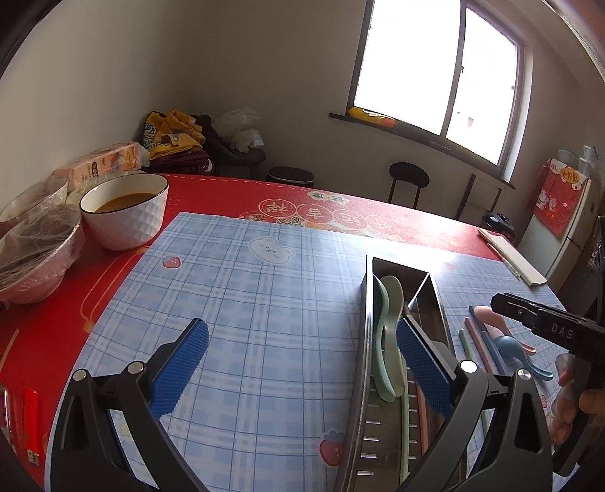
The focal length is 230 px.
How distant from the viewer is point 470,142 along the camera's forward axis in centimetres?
121.7

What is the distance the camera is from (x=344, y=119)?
1055 mm

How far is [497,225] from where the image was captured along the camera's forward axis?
1.037 meters

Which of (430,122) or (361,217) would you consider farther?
(430,122)

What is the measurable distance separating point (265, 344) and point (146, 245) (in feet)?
0.745

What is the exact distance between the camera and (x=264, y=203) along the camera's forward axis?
45.1cm

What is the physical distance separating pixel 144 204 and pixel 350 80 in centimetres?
118.3

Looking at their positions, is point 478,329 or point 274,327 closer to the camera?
point 274,327

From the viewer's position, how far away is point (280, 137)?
3.661 feet

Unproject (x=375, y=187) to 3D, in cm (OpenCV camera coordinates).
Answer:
(43.5, -37.0, 127.1)

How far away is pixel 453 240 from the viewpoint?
1.560 feet

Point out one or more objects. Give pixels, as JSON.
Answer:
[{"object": "tissue pack", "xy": [98, 167]}, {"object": "tray", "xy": [363, 341]}]

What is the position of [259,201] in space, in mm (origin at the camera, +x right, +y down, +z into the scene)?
(-82, -102, 458)

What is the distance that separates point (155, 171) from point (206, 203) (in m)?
0.351

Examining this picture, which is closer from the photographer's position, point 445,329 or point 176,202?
point 445,329

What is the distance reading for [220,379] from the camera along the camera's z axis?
0.164m

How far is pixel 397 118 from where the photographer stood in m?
1.173
